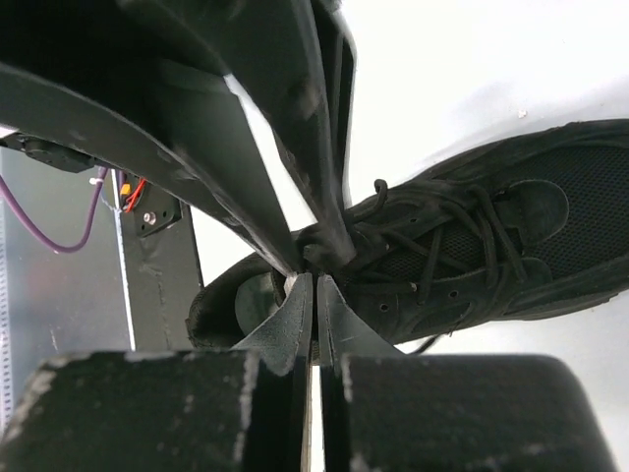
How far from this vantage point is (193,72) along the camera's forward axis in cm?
8.5

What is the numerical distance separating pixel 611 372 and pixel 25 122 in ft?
0.89

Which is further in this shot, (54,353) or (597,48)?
(54,353)

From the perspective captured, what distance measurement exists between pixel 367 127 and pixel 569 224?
17.3 cm

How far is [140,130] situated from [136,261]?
1.323ft

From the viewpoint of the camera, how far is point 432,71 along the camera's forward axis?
27.4 cm

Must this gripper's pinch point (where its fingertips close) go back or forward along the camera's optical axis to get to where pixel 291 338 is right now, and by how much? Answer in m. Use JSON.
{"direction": "back", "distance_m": 0.064}

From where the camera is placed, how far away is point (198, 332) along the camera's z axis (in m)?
0.22

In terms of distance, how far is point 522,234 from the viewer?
0.562ft

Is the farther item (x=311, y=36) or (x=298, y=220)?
(x=298, y=220)

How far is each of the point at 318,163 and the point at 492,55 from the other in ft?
0.69

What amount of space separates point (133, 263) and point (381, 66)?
0.35 meters

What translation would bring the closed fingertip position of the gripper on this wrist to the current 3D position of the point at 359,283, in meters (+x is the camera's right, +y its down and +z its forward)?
(0.019, 0.004, 0.025)

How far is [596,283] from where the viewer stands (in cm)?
16.8

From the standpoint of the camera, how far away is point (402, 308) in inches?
6.73

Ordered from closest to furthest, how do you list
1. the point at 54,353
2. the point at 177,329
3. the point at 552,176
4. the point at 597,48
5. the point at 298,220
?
the point at 552,176 < the point at 597,48 < the point at 298,220 < the point at 177,329 < the point at 54,353

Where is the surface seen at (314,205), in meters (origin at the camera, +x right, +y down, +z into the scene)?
(-0.001, -0.011, 0.121)

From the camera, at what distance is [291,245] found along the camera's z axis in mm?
142

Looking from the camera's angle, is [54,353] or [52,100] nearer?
[52,100]

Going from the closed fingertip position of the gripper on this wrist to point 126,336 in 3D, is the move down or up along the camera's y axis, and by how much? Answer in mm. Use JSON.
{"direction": "down", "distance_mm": 98}

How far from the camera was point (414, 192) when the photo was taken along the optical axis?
0.21 metres

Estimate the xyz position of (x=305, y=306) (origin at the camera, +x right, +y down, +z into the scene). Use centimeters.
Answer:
(-0.4, 1.9, 10.8)

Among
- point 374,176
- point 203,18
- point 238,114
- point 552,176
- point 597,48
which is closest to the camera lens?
point 203,18

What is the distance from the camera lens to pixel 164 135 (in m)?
0.09

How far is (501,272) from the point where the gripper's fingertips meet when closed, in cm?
8.2

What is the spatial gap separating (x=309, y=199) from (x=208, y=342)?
0.13 m

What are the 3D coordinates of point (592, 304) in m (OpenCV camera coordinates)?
(0.143, 0.034, 0.199)
